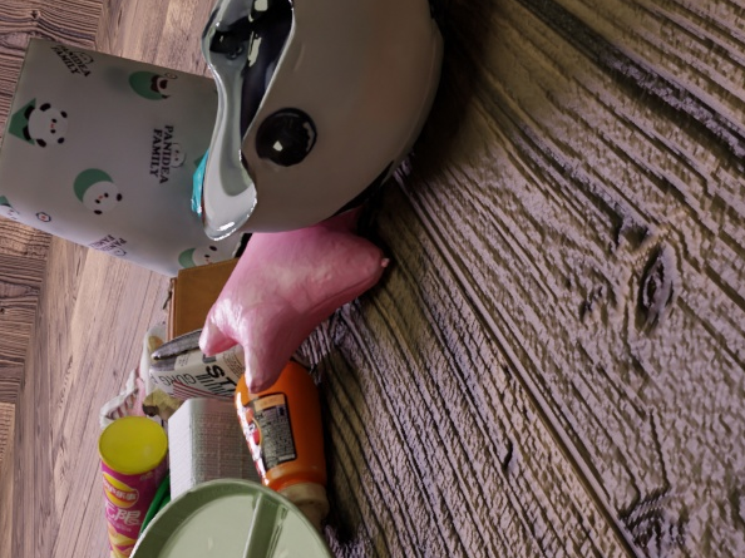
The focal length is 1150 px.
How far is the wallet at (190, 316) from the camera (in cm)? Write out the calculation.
Edge pixels: (195, 267), (195, 398)
Physical span ≈ 12.3 cm
Span in pixels = 398 − 267 = 131 px
Depth = focal length × physical span / span in pixels = 1150 × 12.3 / 131 = 108.0 cm
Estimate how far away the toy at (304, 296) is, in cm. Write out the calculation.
Edge pixels: (208, 354), (356, 211)
Physical span ≈ 15.6 cm
Span in pixels = √((356 − 208)² + (354 − 211)²) = 206 px
Depth = focal length × physical span / span in pixels = 1150 × 15.6 / 206 = 87.1 cm
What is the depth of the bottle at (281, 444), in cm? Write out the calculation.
Edge pixels: (288, 362), (321, 528)
Physical span ≈ 12.9 cm
Span in pixels = √((321 − 288)² + (528 − 362)²) = 169 px
Depth = focal length × physical span / span in pixels = 1150 × 12.9 / 169 = 87.8 cm
